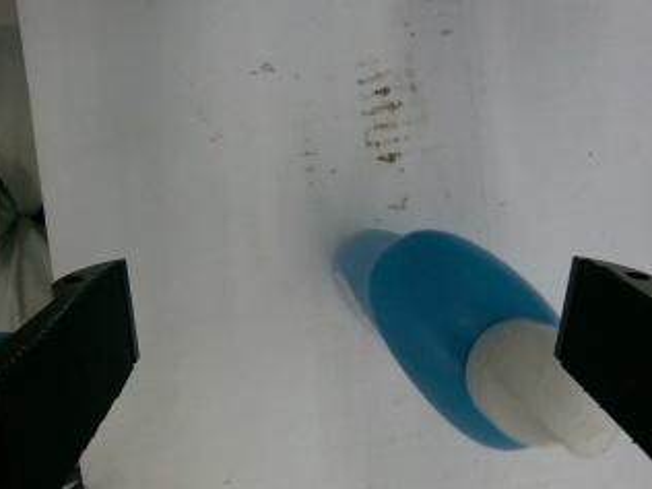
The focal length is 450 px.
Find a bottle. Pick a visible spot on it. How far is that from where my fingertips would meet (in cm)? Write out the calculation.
Where the fingertips would meet: pixel (332, 273), depth ≈ 11.2 cm
Bottle: pixel (465, 322), depth ≈ 14.0 cm
Forward = object depth - fingertip depth = 14.0 - 11.2 = 2.8 cm
Right of the fingertips ≈ 4.4 cm
Down from the fingertips ≈ 1.7 cm
Total distance = √(forward² + right² + down²) = √(2.8² + 4.4² + 1.7²) = 5.5 cm
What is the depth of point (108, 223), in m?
0.308
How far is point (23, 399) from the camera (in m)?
0.062
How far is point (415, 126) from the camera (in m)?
0.309
